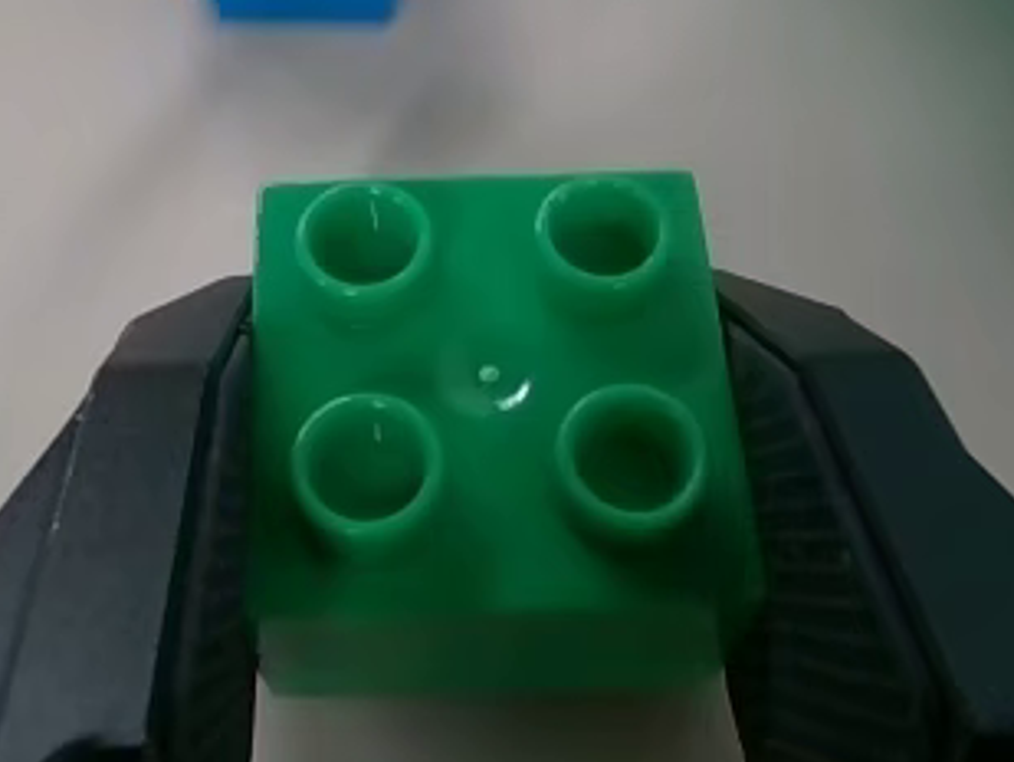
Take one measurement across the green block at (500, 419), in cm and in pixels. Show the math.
Real span ≈ 3.4 cm
Opposite edges: (494, 178), (508, 690)
Apparent span = sqrt((508 - 494)^2 + (690 - 178)^2) = 512 px
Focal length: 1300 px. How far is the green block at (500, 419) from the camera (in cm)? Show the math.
Distance = focal length * real span / apparent span = 1300 * 3.4 / 512 = 8.6 cm
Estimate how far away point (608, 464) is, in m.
0.079
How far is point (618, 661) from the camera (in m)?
0.082
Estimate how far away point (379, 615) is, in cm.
7.6
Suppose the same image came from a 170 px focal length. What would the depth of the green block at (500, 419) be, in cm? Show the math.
Distance = focal length * real span / apparent span = 170 * 3.4 / 512 = 1.1 cm
